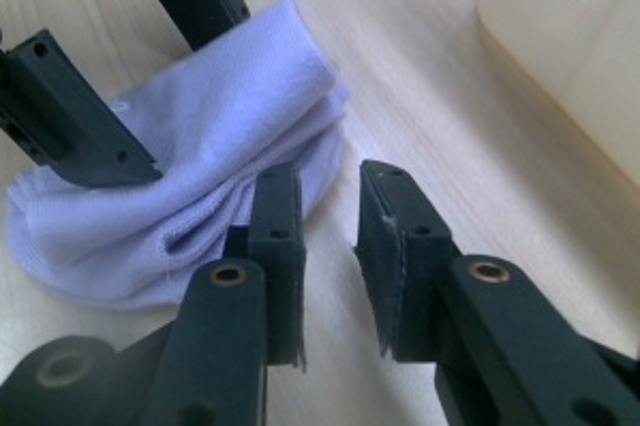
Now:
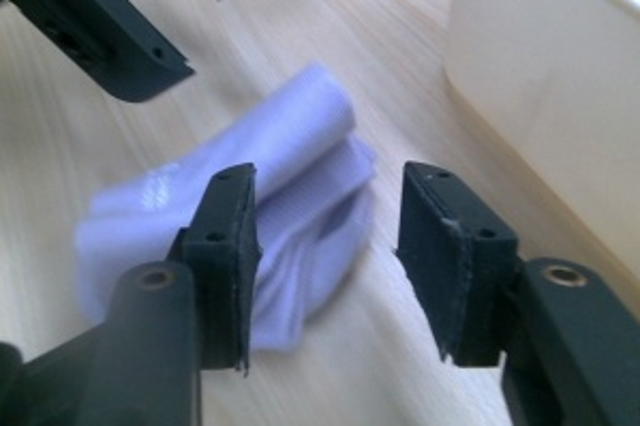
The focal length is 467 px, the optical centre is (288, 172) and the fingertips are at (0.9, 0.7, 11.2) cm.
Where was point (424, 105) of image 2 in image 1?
[452, 50]
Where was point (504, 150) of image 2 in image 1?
[541, 101]
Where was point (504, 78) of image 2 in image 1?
[552, 10]
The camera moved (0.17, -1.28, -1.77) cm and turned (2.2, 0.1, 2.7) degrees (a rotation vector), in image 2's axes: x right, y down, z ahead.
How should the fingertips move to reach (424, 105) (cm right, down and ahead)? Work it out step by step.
Same point in image 1: (452, 50)
Lens distortion: small
Corrected for the turn = (452, 50) rotated by (-2.2, -0.1, -2.7) degrees = (444, 62)
Disparity in y = 62 − 105 = -43 px
Pixels from centre = 62 − 172 = -110 px
Depth = (focal length × move down − pixels from centre × move ahead) / disparity = (467 × (-1.28) − (-110) × (-1.77)) / (-43) = (-597.76 − 194.7) / (-43) = -792.46 / (-43) = 18.4 cm
Right of the camera = (x − centre x) × depth / focal length = (424 − 288) × 18.4 / 467 = 5.4 cm
Down from the camera = (y − centre y) × depth / focal length = (105 − 172) × 18.4 / 467 = -2.6 cm
Offset = (right, down, depth) − fingertips = (5.4, -2.6, 18.4) − (0.9, 0.7, 11.2) = (4.5, -3.3, 7.2) cm
Would the fingertips close on that exact spot? no
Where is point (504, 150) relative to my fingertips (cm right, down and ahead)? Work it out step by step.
Same point in image 1: (541, 101)
Lens distortion: small
Corrected for the turn = (541, 101) rotated by (-2.2, -0.1, -2.7) degrees = (535, 108)
Disparity in y = 108 − 150 = -42 px
Pixels from centre = 108 − 172 = -64 px
Depth = (focal length × move down − pixels from centre × move ahead) / disparity = (467 × (-1.28) − (-64) × (-1.77)) / (-42) = (-597.76 − 113.28) / (-42) = -711.04 / (-42) = 16.9 cm
Right of the camera = (x − centre x) × depth / focal length = (504 − 288) × 16.9 / 467 = 7.8 cm
Down from the camera = (y − centre y) × depth / focal length = (150 − 172) × 16.9 / 467 = -0.8 cm
Offset = (right, down, depth) − fingertips = (7.8, -0.8, 16.9) − (0.9, 0.7, 11.2) = (6.9, -1.5, 5.7) cm
Would the fingertips close on that exact spot? no
